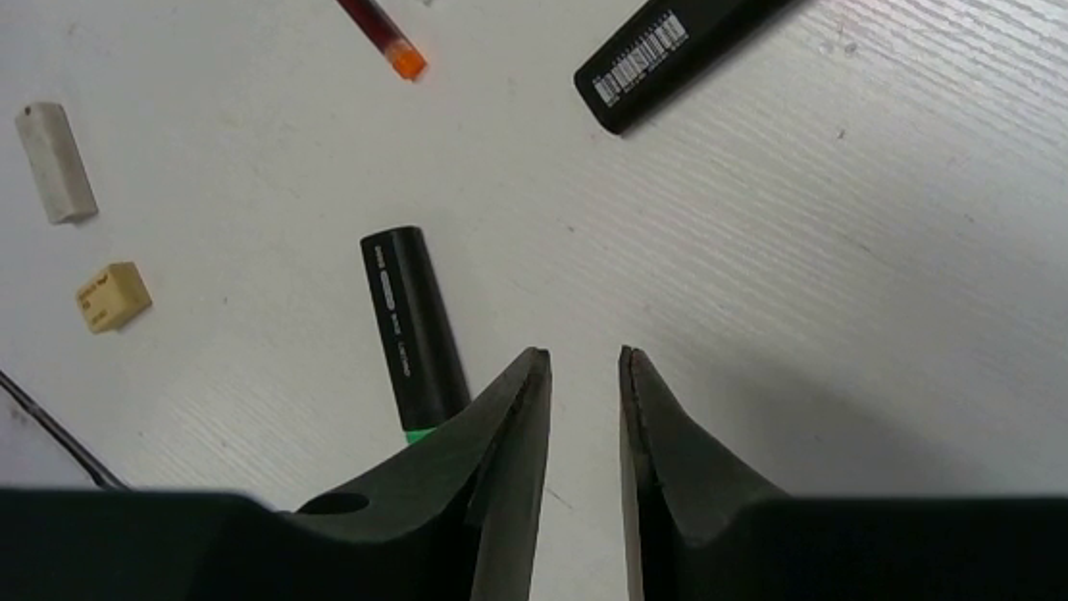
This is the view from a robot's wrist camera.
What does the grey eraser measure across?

roughly 23 millimetres

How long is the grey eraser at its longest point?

It's 56 millimetres long.

